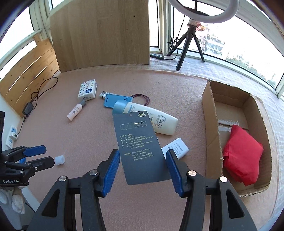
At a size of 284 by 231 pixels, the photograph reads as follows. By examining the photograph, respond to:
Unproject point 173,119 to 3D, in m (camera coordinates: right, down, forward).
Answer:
(0.064, -0.008, 0.218)

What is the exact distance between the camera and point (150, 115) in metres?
0.223

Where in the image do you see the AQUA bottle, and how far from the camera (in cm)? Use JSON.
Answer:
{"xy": [156, 121], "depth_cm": 21.9}

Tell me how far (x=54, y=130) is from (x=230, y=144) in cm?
45.9

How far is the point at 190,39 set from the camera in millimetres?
284

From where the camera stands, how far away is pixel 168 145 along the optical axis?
19.3cm

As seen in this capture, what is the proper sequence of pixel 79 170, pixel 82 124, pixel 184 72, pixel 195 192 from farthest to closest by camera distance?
pixel 184 72 > pixel 82 124 > pixel 79 170 > pixel 195 192

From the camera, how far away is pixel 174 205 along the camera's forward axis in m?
0.151

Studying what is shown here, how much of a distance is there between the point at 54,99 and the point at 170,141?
468 mm

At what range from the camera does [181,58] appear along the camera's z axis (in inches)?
13.01

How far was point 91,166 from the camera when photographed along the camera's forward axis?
0.201m

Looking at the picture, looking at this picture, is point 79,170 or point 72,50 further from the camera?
point 72,50

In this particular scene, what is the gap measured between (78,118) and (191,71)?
422 millimetres

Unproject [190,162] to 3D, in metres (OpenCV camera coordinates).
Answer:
(0.095, 0.077, 0.190)

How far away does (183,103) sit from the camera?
0.271 metres

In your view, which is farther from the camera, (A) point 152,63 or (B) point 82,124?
(A) point 152,63

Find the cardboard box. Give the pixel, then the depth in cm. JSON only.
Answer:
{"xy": [211, 128], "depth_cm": 18.5}

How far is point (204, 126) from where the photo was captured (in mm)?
230
